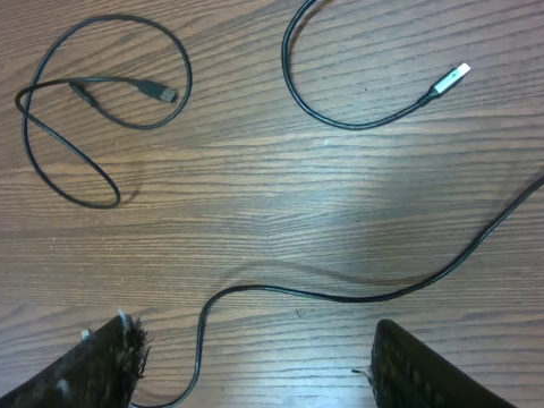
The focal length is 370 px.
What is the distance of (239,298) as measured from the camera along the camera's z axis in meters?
0.36

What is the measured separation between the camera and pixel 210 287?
1.210 ft

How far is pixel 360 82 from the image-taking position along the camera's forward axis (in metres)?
0.31

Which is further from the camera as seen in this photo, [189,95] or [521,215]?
[189,95]

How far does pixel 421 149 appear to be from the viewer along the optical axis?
12.12 inches

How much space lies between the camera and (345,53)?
0.32 meters

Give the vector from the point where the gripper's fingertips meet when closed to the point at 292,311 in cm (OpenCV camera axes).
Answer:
(2.2, 6.7, 25.5)

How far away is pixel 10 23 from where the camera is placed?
396 mm

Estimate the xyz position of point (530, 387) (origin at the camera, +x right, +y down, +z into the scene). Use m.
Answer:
(0.213, 0.151, 0.306)

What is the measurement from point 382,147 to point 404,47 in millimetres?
83

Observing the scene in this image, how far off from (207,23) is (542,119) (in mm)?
293

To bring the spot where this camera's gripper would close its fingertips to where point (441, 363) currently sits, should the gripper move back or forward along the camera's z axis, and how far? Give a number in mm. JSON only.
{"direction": "back", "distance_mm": 24}

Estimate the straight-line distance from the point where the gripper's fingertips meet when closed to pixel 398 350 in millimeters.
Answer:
34

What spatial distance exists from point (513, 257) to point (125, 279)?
368 millimetres

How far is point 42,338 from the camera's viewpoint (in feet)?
1.41

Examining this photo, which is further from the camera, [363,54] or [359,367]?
[359,367]

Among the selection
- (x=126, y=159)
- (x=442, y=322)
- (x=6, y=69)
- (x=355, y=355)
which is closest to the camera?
(x=442, y=322)

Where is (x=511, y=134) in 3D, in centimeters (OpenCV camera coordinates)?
(18.8, -5.5, 29.1)

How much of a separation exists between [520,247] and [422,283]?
0.08m

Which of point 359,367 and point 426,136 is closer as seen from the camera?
point 426,136

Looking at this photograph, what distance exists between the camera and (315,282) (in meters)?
0.34

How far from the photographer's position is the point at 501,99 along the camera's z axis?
0.29 meters

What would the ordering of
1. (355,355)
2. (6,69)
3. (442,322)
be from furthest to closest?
1. (6,69)
2. (355,355)
3. (442,322)

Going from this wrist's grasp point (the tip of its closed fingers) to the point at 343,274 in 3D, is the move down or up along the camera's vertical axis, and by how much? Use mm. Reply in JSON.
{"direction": "down", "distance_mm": 30}

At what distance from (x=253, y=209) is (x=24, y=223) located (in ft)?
0.92

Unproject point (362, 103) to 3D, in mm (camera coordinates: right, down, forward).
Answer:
(77, -86, 315)

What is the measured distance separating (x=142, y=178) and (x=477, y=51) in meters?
0.32
